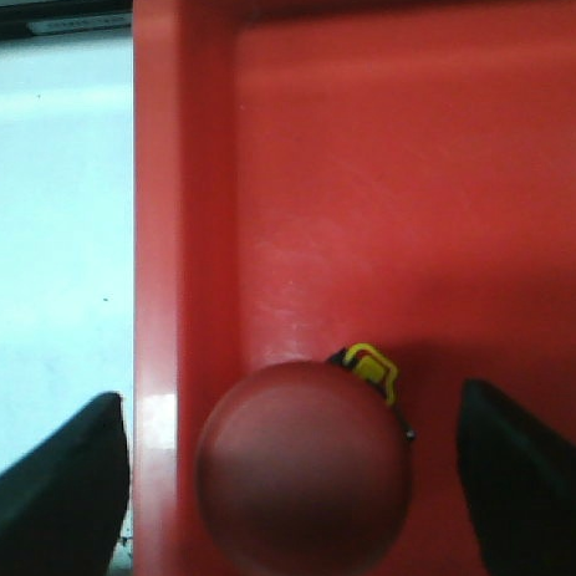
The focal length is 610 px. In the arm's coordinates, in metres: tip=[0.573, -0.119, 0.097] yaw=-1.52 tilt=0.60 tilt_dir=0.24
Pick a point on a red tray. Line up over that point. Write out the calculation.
Red tray: pixel (443, 181)
Spot straight below the gripper: (304, 434)
Error right in the picture ≈ 0.038 m
Error up in the picture ≈ 0.074 m
Picture right, in the arm's axes = (cos(yaw), sin(yaw)) = (cos(-1.52), sin(-1.52)) = (0.051, -0.999)
Picture up, in the arm's axes = (-sin(yaw), cos(yaw)) = (0.999, 0.051)
Move = error right × picture right + error up × picture up = 0.038 × (0.051, -0.999) + 0.074 × (0.999, 0.051) = (0.076, -0.034) m
Goal = tip + move = (0.573, -0.119) + (0.076, -0.034) = (0.649, -0.153) m
Length of the move = √(0.076² + (-0.034)²) = 0.083 m
Lined up to begin with (within 0.02 m)? 0.083 ≥ 0.02, so no
